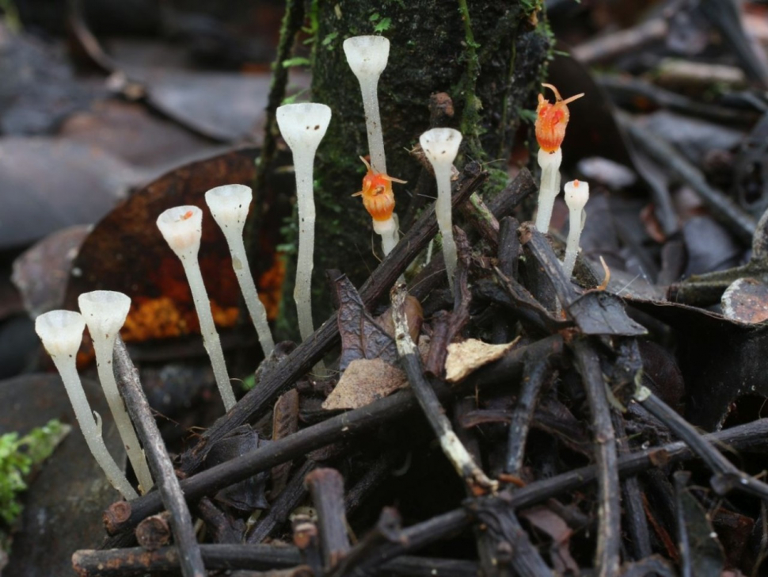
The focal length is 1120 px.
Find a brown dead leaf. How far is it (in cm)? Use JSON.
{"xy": [365, 384], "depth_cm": 15.6}
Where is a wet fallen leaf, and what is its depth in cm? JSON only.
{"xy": [160, 269], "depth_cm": 22.5}
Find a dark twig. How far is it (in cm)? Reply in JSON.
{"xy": [331, 326], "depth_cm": 16.7}
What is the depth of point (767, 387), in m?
0.168
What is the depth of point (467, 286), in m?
0.161
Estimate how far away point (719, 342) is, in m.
0.177
